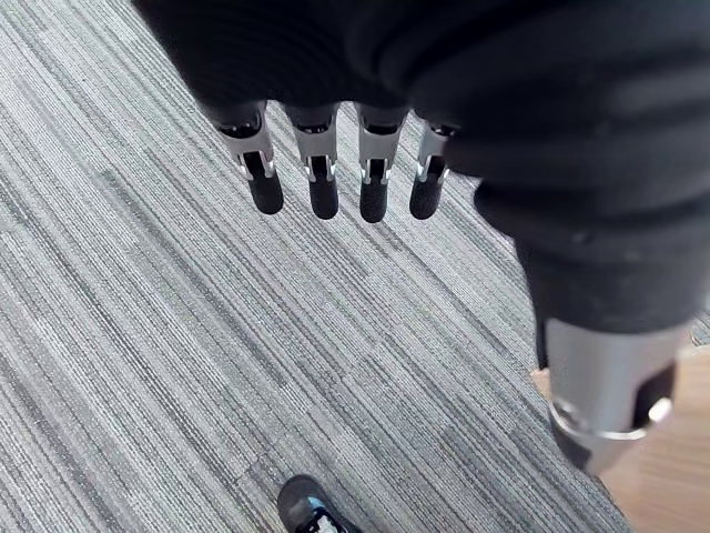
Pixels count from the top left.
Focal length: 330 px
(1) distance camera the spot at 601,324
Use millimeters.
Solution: 45 millimeters
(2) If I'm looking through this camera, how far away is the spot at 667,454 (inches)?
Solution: 13 inches
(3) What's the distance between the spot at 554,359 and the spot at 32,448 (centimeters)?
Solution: 57 centimeters
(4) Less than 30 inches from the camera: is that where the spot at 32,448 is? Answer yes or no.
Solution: Yes
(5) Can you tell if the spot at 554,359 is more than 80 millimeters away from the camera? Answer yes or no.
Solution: No
